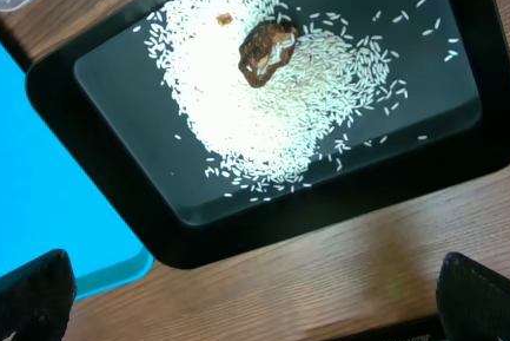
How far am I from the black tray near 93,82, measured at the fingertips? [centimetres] 22.9 cm
